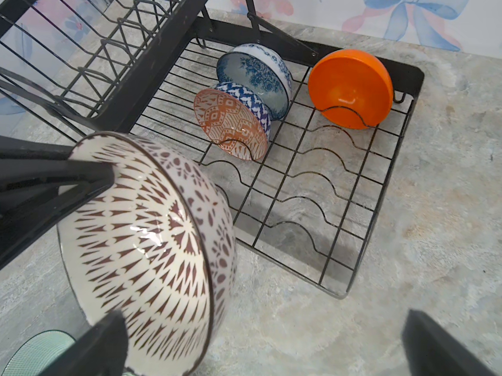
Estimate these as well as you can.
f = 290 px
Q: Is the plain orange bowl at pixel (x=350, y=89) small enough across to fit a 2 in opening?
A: No
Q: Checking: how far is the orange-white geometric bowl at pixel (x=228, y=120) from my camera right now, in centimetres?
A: 44.0 cm
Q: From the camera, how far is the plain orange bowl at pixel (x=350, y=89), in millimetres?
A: 397 mm
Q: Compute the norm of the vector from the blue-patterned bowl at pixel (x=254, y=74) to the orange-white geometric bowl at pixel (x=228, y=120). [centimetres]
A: 7.9 cm
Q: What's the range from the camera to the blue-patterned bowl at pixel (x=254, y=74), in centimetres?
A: 45.3 cm
